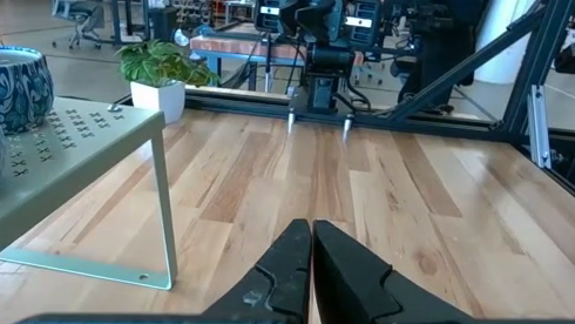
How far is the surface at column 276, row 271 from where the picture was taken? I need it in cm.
That's 7.3 cm.
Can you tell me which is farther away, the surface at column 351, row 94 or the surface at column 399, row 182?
My answer is the surface at column 351, row 94.
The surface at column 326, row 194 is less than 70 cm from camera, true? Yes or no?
yes
